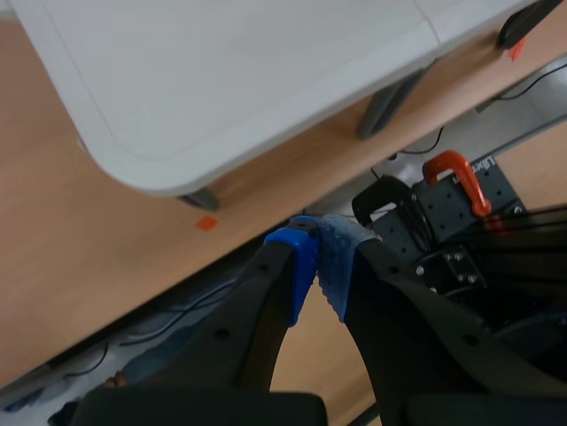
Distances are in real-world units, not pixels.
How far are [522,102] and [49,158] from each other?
1400mm

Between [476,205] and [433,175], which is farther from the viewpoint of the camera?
[433,175]

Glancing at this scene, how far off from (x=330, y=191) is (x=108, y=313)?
34.3 cm

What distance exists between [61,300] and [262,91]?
1.328 feet

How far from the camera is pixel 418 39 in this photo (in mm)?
263

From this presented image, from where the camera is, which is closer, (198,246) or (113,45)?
(113,45)

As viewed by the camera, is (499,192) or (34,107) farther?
(34,107)

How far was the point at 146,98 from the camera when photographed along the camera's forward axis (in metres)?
0.256

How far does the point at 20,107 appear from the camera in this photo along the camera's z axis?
19.23 inches

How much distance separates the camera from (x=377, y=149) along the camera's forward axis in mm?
479

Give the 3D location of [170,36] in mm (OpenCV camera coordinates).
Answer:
(-88, -140, 263)

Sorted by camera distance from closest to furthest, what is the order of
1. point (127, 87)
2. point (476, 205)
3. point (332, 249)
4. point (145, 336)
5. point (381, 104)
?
1. point (332, 249)
2. point (127, 87)
3. point (381, 104)
4. point (476, 205)
5. point (145, 336)

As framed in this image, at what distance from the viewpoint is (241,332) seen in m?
0.070

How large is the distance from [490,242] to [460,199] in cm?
11.0

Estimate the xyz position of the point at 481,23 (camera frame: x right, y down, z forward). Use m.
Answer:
(0.150, -0.152, 0.266)

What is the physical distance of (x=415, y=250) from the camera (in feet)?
1.450

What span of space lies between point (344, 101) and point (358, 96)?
0.52 inches

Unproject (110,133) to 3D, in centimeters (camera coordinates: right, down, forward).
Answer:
(-12.8, -6.3, 25.2)

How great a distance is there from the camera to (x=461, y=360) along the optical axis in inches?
2.42

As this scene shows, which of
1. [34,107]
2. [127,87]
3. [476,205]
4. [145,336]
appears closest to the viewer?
[127,87]

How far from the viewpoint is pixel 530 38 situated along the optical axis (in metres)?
0.494

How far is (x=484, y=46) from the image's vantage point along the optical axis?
0.494m

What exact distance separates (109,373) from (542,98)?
1.721m
